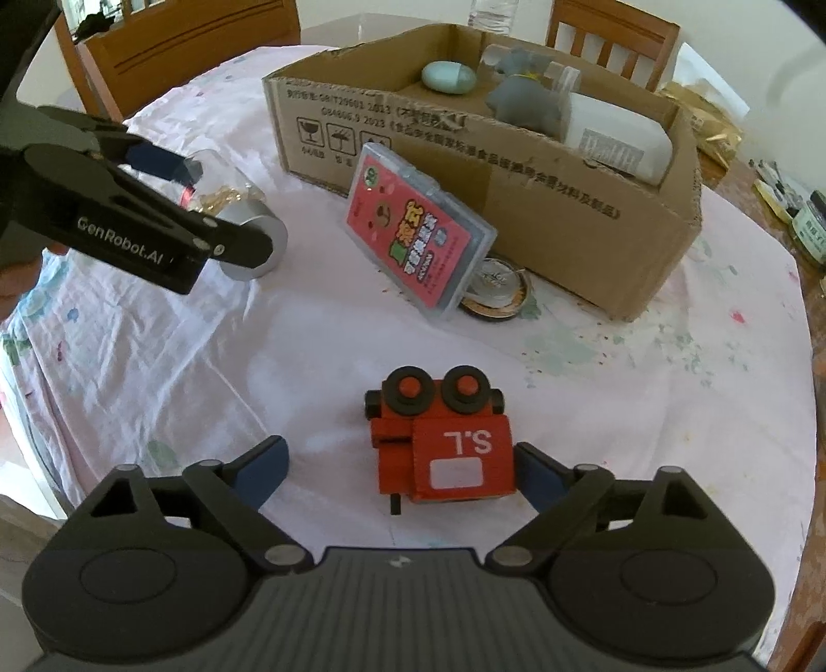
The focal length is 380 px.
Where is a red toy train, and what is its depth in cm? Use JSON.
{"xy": [440, 437], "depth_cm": 12.2}
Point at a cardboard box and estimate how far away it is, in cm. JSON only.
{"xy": [606, 237], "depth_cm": 15.1}
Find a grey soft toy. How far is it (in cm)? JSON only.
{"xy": [520, 101], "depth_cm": 23.1}
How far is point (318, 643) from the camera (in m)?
0.037
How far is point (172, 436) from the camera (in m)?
0.153
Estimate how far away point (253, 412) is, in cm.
16.1
